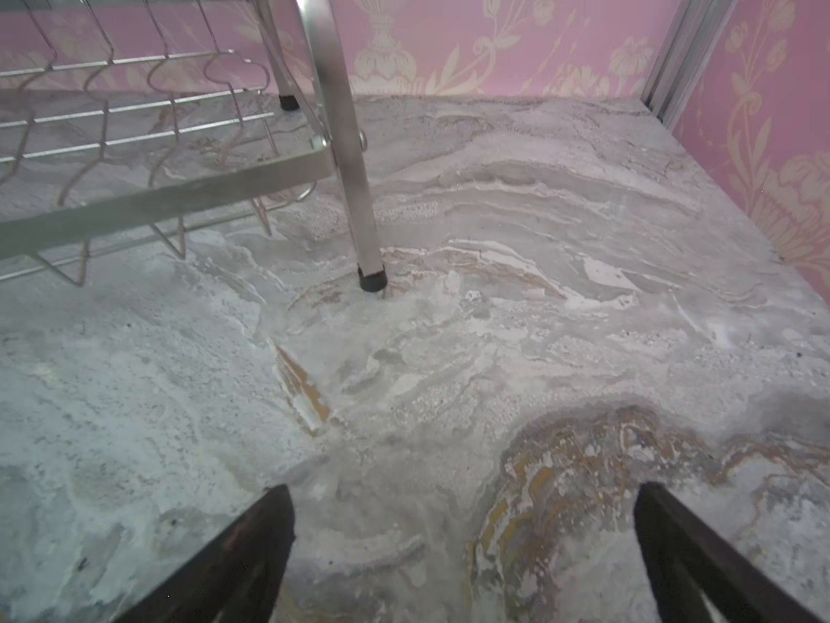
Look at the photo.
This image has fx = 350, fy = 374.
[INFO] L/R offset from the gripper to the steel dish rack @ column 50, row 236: Left: 13.0 cm.
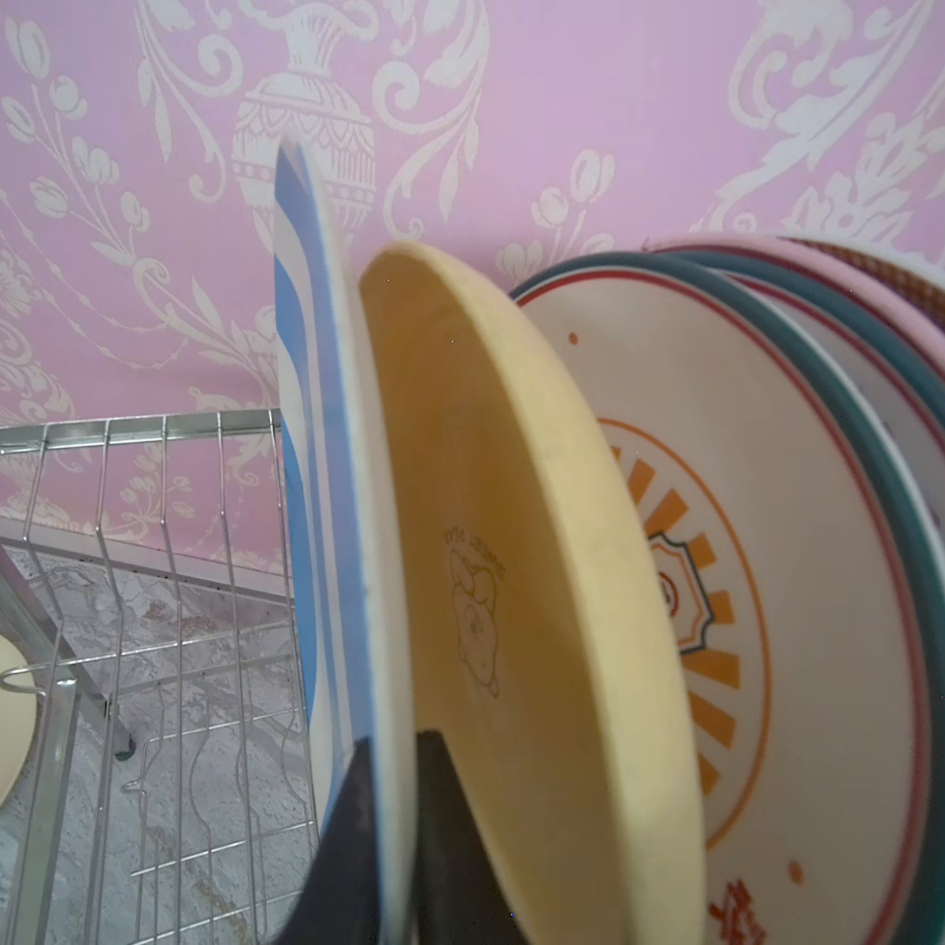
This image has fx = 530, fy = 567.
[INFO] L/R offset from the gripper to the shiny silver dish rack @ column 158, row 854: Left: 17.8 cm.
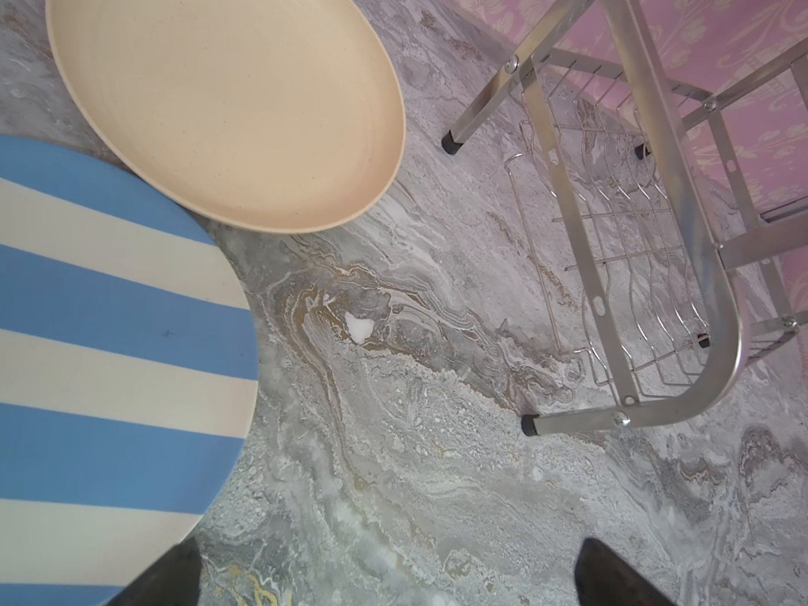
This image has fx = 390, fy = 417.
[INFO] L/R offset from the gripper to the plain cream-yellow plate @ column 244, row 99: Left: 8.9 cm.
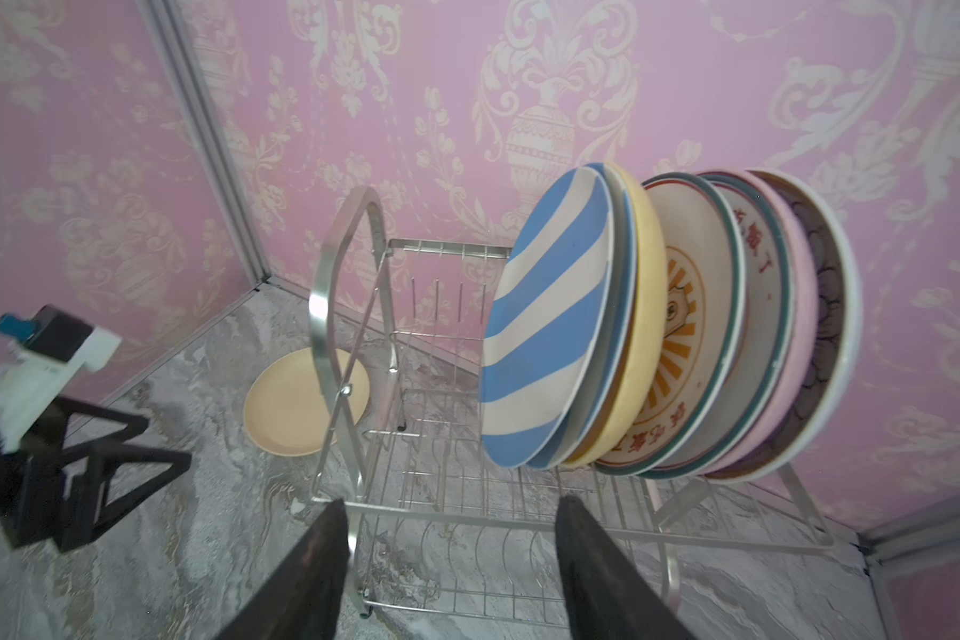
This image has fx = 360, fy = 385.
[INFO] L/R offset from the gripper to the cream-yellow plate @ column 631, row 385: Right: 9.0 cm.
